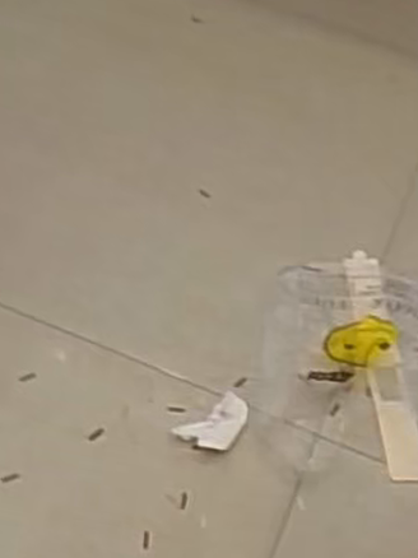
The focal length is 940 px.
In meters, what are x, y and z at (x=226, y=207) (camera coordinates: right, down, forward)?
(0.025, -0.105, 1.370)

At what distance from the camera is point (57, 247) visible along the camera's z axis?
1.289 metres

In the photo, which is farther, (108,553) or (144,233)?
(144,233)

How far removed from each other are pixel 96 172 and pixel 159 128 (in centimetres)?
13.4

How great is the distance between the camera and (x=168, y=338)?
120.5cm

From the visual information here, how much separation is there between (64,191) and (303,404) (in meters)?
0.473

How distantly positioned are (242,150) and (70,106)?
0.284m

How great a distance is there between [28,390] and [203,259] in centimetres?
31.5

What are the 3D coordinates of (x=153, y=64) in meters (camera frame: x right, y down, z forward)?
(-0.091, -0.352, 1.536)

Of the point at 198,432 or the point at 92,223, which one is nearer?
the point at 198,432

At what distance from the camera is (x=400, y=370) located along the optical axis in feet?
3.866

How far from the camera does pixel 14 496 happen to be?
103.1 cm

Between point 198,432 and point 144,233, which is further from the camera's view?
point 144,233

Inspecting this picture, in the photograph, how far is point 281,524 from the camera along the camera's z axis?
1046 millimetres

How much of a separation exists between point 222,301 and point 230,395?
158mm

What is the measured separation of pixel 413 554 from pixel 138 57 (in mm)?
906

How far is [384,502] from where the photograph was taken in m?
1.077

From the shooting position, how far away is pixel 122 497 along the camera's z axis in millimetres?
1042

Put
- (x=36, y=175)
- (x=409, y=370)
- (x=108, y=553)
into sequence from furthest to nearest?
(x=36, y=175), (x=409, y=370), (x=108, y=553)

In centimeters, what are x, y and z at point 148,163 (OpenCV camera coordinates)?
(-9.1, -17.3, 140.4)

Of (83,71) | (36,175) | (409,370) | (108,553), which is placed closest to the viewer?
(108,553)

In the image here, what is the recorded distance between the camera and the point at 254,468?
3.569ft

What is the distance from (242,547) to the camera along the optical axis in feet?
3.347
